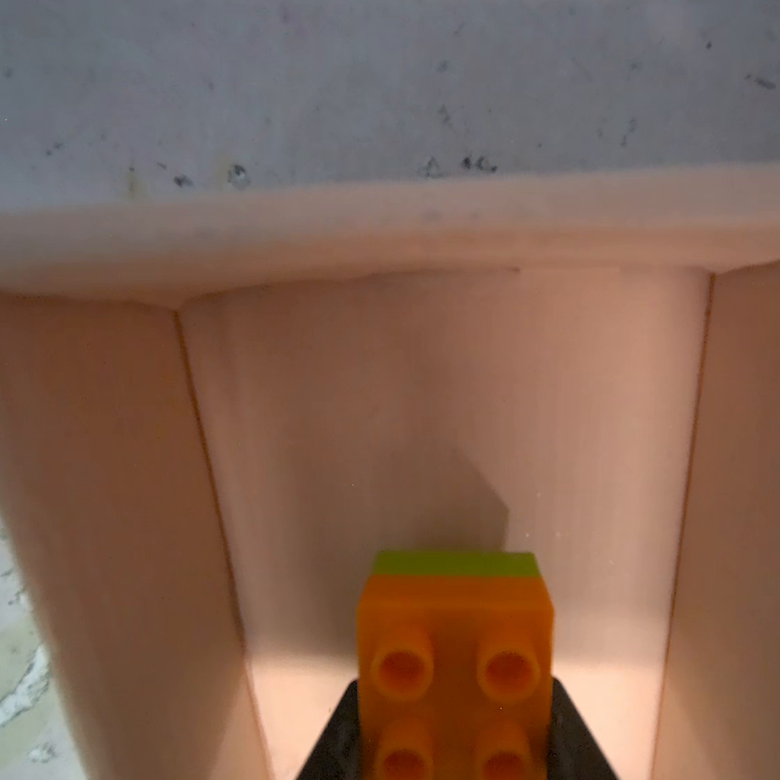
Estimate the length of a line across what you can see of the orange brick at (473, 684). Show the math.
Real size ≈ 3.0 cm
Opposite edges: (358, 684), (551, 684)
Apparent size = 551 - 358 = 193 px
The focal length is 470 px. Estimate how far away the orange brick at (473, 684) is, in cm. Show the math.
Distance = focal length · real size / apparent size = 470 · 3.0 / 193 = 7.3 cm
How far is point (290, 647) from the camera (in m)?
0.118
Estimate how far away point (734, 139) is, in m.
0.099
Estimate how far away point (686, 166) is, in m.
0.100
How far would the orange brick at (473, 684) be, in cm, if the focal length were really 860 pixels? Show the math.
Distance = focal length · real size / apparent size = 860 · 3.0 / 193 = 13.4 cm
